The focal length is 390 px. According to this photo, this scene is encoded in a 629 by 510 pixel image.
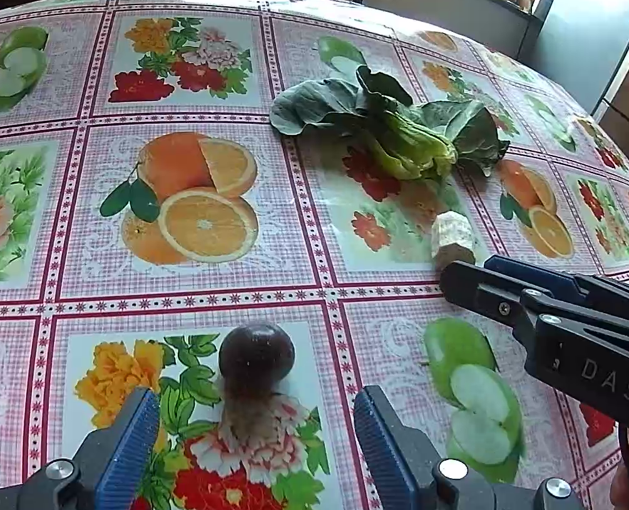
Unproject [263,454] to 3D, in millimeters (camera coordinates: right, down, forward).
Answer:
(-17, 70, 122)

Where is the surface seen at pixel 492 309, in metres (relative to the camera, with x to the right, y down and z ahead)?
(0.074, 0.021, 0.146)

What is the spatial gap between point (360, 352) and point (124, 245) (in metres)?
0.12

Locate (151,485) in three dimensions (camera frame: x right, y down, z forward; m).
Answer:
(-0.053, 0.078, 0.105)

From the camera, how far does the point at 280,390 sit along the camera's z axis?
140mm

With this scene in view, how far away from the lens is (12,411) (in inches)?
4.05

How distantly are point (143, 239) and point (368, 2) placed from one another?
1418mm

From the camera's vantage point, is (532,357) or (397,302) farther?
(397,302)

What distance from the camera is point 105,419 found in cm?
11.4

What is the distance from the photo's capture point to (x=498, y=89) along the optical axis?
0.35 meters

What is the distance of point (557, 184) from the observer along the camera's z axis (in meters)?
0.29

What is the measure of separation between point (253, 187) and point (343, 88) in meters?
0.11

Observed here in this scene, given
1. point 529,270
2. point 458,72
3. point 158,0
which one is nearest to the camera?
point 529,270

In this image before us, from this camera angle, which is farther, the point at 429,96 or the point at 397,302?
the point at 429,96

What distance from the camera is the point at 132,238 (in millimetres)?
164

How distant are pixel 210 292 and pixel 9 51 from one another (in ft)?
0.81

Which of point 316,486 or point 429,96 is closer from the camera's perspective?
point 316,486

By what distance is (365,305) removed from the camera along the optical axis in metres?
0.17

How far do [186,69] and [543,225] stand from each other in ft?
0.91

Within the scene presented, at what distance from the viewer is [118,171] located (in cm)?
18.2

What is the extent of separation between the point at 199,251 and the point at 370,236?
0.09m

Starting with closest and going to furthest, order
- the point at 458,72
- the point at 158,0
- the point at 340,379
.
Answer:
1. the point at 340,379
2. the point at 158,0
3. the point at 458,72

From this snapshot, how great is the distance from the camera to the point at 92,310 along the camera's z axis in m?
0.14
